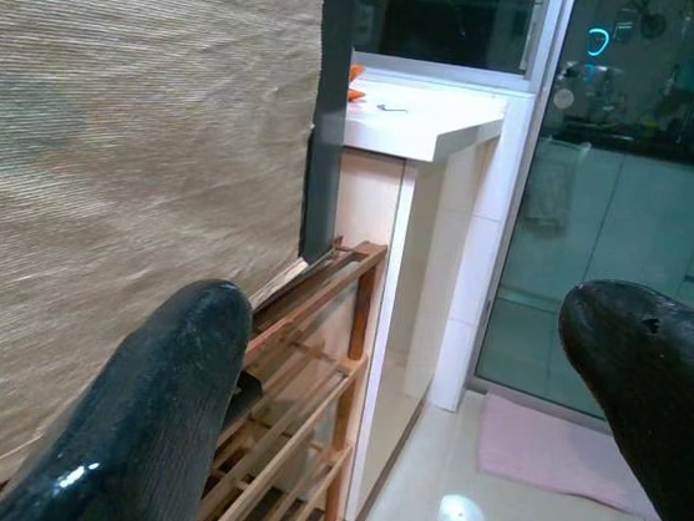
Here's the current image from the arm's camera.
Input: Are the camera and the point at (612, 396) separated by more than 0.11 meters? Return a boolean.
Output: false
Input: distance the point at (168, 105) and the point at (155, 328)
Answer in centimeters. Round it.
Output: About 24 centimeters apart.
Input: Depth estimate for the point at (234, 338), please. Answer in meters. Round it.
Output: 0.09 meters, roughly.
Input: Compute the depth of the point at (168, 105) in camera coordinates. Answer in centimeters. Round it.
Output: Around 28 centimeters.
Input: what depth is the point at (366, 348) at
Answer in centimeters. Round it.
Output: Around 76 centimeters.
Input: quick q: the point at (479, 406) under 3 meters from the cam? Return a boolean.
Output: true
